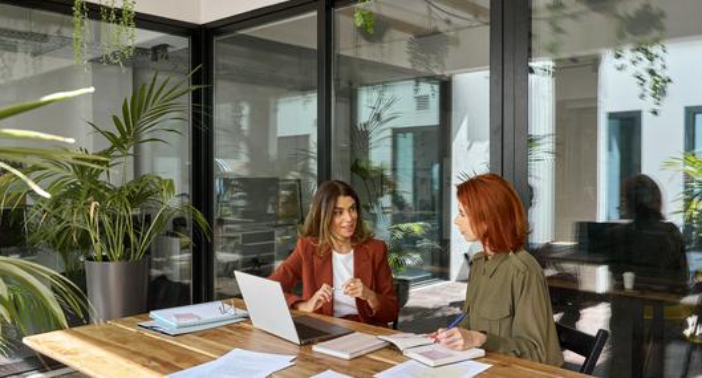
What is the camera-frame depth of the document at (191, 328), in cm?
228.0
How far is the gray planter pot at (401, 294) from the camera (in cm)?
357.4
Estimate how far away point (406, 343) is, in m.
1.974
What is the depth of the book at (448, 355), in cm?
185.3
